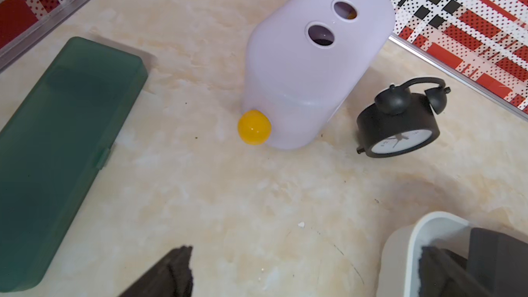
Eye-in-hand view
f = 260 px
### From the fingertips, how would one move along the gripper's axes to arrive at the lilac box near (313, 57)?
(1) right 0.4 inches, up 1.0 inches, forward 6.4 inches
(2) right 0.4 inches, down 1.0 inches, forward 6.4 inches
(1) right 0.4 inches, up 1.0 inches, forward 6.4 inches

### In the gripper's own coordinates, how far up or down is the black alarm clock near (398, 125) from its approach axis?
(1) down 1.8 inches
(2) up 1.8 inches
(1) down 1.8 inches

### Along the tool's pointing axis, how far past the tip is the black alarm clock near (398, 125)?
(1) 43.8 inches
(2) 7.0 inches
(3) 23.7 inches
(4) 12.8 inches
(2) 7.0 inches

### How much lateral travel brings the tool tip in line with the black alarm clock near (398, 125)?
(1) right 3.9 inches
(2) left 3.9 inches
(1) right 3.9 inches

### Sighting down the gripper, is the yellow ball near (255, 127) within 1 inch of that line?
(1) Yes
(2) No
(2) No

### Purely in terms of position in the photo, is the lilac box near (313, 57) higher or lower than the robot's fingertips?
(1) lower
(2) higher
(2) higher

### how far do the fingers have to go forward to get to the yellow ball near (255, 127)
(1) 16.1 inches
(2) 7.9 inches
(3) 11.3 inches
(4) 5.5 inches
(4) 5.5 inches

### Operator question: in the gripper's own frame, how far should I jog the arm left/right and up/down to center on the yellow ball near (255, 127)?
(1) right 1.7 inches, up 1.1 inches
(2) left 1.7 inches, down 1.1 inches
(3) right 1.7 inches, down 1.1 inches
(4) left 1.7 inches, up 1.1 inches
(2) left 1.7 inches, down 1.1 inches

